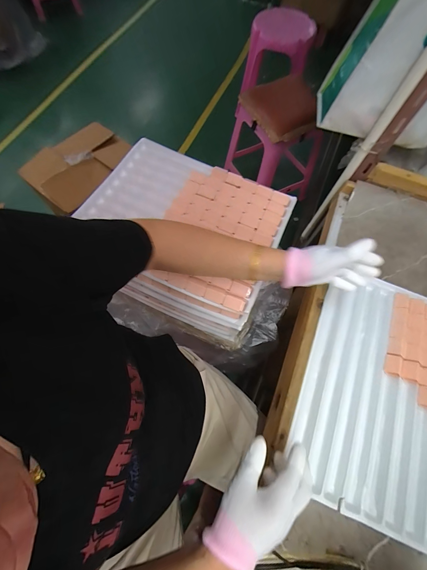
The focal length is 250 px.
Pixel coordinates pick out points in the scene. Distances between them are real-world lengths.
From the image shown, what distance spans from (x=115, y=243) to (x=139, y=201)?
236 mm

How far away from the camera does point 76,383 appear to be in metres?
0.400

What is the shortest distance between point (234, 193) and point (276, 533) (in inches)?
21.31

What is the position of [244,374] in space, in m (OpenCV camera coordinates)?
(0.120, 0.340, 0.944)

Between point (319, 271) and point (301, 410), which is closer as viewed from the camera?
point (319, 271)

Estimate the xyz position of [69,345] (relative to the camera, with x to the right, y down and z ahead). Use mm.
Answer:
(-233, 97, 399)

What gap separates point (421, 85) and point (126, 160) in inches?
22.86

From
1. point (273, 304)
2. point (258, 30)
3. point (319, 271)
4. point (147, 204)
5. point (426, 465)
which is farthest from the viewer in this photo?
point (258, 30)

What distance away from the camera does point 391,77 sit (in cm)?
41.9

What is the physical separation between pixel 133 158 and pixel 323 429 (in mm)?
682

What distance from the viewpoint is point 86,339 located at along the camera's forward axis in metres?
0.408

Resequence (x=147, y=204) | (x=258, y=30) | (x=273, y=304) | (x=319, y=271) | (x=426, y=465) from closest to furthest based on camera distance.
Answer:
1. (x=319, y=271)
2. (x=426, y=465)
3. (x=147, y=204)
4. (x=273, y=304)
5. (x=258, y=30)

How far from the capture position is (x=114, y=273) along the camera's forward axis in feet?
1.251

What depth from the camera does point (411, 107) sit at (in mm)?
434

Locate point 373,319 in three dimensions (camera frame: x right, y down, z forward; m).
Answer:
(0.302, 0.066, 0.467)

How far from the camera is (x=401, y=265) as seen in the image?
526mm

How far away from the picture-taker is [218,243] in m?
0.357

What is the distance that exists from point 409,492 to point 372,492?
57 millimetres

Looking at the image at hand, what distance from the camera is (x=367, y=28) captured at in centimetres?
41.0

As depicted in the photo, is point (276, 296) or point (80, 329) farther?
point (276, 296)

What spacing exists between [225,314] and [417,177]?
1.732 feet

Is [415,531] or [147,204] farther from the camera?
[147,204]

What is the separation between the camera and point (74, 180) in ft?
3.700
